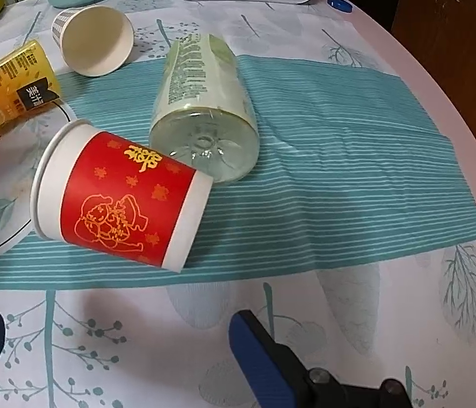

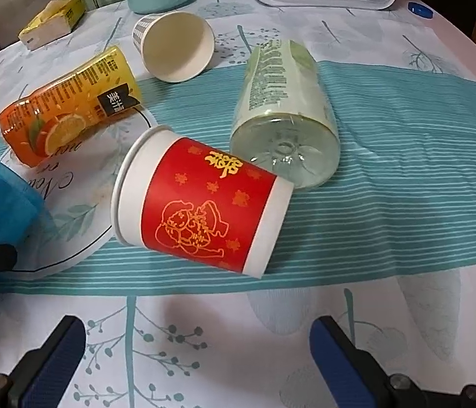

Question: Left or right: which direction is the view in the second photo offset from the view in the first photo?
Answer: Left

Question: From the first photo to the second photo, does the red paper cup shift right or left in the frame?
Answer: Right

